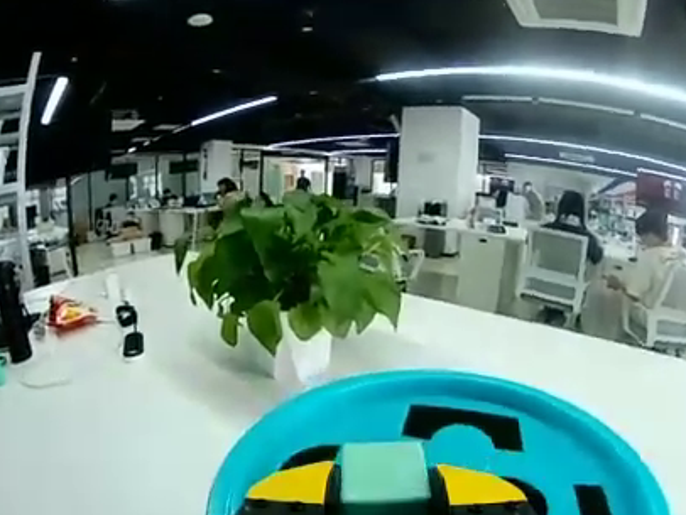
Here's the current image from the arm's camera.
How far are the spot at pixel <296, 168> and the spot at pixel <252, 186> from each other, in meters?

0.8

Distance from camera: which is greater, the spot at pixel <88, 282> or the spot at pixel <666, 196>?

spot at pixel <666, 196>

depth from camera for the spot at pixel <296, 168>
Give it in meters.

5.7

What's the camera depth reading for the spot at pixel <619, 139>, in meters?

4.1

The spot at pixel <88, 282> and the spot at pixel <538, 146>: distance, in meters?

5.8

